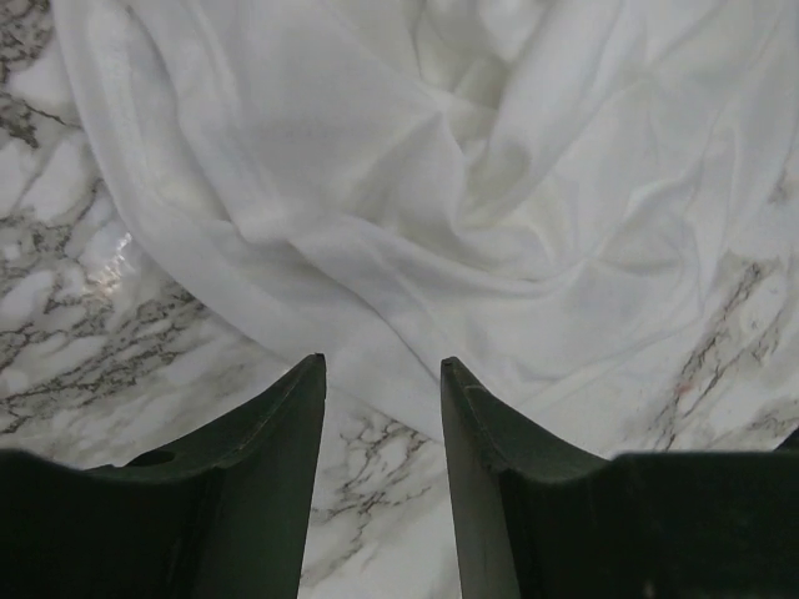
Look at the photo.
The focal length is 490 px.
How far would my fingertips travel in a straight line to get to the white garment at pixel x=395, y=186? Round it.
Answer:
7 cm
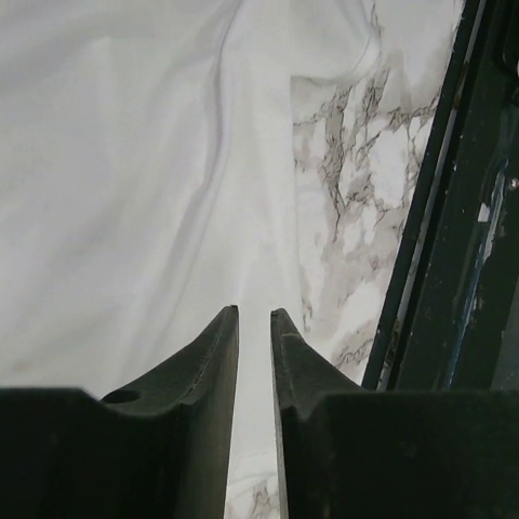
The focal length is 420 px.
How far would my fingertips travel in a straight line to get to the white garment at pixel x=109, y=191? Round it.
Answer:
10 cm
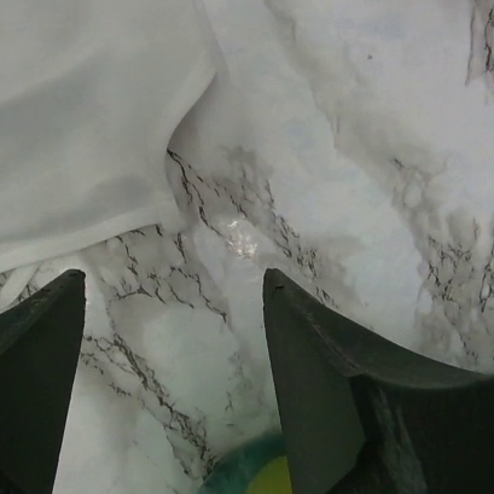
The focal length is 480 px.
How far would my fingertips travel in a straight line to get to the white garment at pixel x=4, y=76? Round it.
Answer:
10 cm
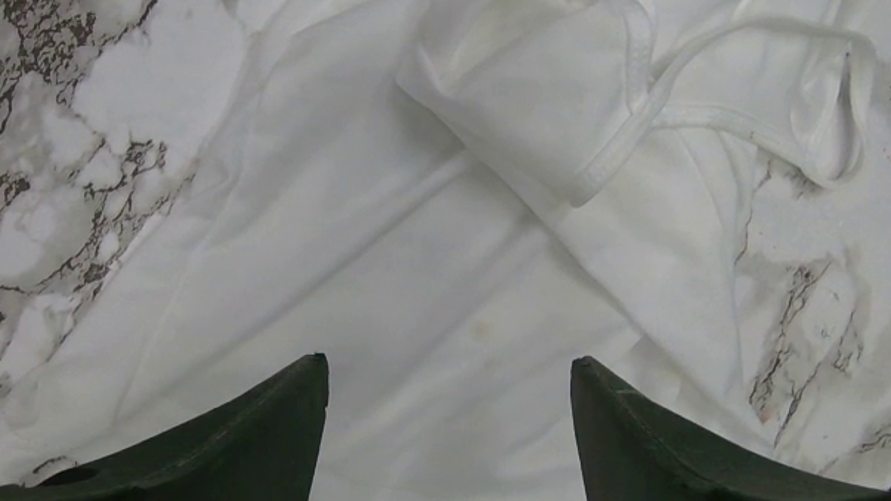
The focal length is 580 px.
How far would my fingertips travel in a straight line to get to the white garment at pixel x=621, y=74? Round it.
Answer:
10 cm
